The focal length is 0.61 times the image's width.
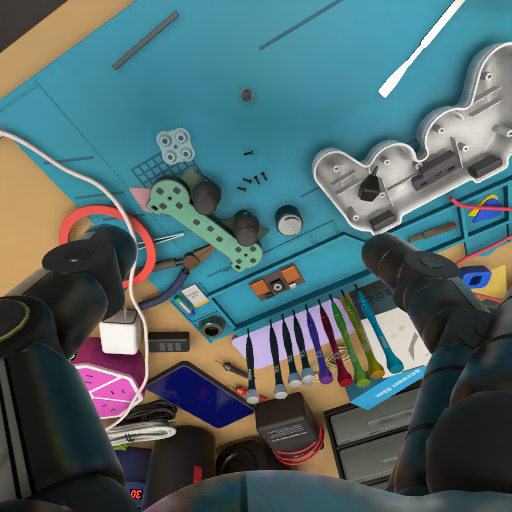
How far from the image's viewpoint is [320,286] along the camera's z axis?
351 mm

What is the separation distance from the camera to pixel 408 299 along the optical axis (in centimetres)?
12.8

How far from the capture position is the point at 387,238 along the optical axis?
153mm

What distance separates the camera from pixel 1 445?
6.1 cm

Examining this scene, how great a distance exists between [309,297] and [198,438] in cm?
30.9

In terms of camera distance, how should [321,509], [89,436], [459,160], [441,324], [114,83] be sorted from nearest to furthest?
[321,509], [89,436], [441,324], [114,83], [459,160]

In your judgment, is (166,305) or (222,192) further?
(166,305)

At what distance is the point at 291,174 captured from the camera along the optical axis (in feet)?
0.898

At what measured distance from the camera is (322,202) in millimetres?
291

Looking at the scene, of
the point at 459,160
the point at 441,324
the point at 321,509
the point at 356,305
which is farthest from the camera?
the point at 356,305

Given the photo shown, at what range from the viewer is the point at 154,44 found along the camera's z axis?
0.214 meters

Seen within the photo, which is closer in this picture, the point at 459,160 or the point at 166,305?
the point at 459,160

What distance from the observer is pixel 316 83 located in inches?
9.24

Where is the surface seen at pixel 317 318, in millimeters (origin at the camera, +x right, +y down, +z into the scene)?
(72, 73, 376)

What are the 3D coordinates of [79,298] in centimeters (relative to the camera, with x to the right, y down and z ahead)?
(-6.0, 1.5, 11.0)

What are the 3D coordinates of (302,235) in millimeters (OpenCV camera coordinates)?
(45, -20, 308)

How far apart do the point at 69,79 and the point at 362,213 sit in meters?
0.255

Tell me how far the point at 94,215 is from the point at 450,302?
276 mm

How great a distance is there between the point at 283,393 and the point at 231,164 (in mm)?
205

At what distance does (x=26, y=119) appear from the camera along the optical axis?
0.235 metres

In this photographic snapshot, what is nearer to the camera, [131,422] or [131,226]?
[131,226]

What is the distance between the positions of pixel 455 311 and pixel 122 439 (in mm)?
495

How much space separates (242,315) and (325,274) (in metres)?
0.105
